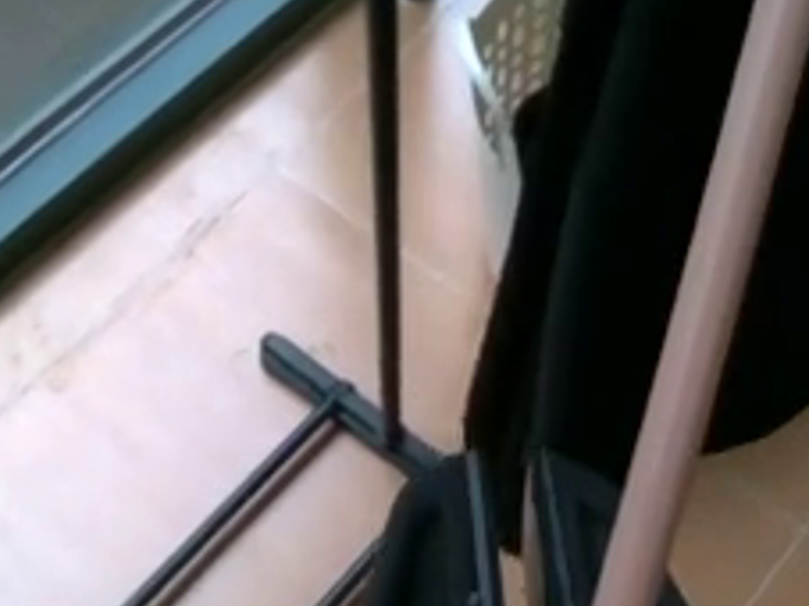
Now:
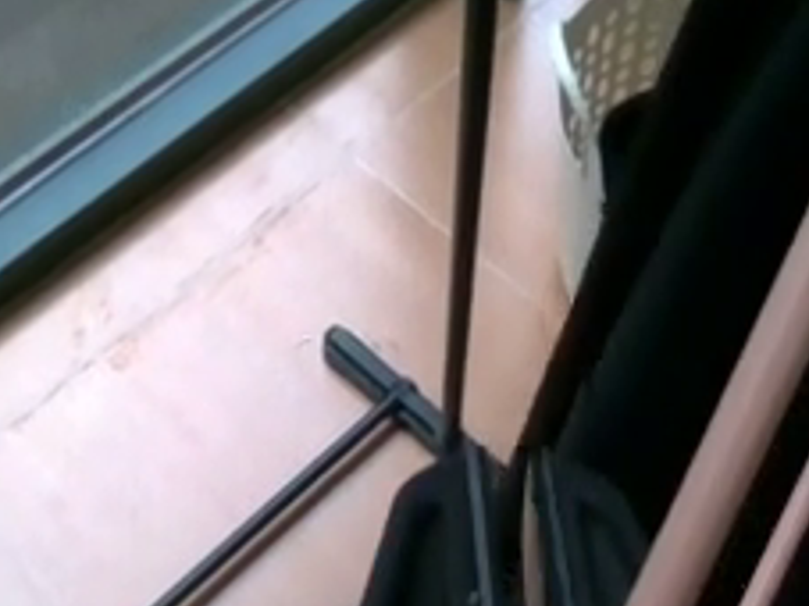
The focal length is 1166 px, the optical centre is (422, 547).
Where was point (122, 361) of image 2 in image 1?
[60, 383]
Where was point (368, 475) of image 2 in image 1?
[313, 478]
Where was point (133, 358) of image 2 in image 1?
[70, 379]
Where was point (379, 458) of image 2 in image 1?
[323, 460]
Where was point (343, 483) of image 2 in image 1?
[289, 487]
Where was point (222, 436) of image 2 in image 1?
[164, 450]
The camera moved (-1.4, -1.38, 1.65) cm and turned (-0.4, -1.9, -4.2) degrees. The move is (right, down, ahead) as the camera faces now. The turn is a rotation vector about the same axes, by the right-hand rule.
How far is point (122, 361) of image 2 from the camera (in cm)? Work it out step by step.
In image 1: (60, 383)
Lens distortion: small
Without the rotation = (60, 383) rotated by (0.4, 1.9, 4.2) degrees = (115, 352)
Shift in y = 352 - 361 = -9 px, too small to triangulate
Depth ~ 127.9 cm
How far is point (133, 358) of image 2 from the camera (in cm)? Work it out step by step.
In image 1: (70, 379)
Lens distortion: small
Without the rotation = (70, 379) rotated by (0.4, 1.9, 4.2) degrees = (125, 349)
Shift in y = 349 - 358 = -9 px, too small to triangulate
Depth ~ 128.1 cm
